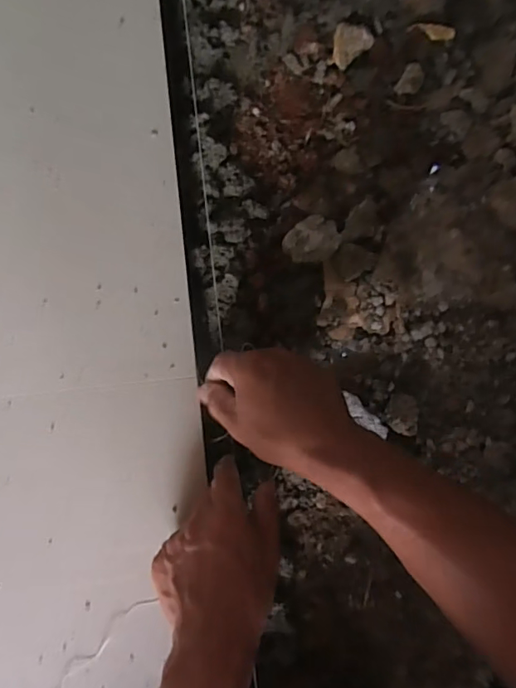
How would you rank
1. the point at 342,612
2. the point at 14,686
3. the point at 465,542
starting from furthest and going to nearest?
1. the point at 342,612
2. the point at 14,686
3. the point at 465,542

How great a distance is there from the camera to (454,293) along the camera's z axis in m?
0.448

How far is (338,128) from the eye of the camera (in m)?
0.426

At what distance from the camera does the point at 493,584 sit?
25.1 cm

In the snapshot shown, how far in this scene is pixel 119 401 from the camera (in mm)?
383

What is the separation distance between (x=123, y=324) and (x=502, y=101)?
1.254ft

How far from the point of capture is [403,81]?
42.2 centimetres

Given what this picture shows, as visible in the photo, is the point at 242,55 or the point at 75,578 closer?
the point at 75,578

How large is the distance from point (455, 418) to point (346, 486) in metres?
0.191

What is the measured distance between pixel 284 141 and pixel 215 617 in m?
0.369

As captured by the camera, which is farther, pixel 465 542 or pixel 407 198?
pixel 407 198

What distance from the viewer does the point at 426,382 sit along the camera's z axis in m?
0.434

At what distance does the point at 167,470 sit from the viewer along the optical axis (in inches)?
15.12

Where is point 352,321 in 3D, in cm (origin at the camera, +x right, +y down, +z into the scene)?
(8.2, -2.0, 42.7)

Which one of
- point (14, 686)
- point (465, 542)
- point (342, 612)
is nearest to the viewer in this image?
point (465, 542)

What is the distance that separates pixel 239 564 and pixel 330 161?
332mm

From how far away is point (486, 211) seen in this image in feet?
1.431

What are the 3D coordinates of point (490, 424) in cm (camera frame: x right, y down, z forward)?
(20.6, 7.1, 43.1)

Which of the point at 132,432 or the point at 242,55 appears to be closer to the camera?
the point at 132,432

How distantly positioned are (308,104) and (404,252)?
0.154m

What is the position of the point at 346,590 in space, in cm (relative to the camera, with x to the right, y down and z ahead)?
(7.7, 21.5, 42.5)

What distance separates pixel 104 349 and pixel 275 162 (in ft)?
0.705

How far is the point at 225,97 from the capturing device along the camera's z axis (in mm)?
422
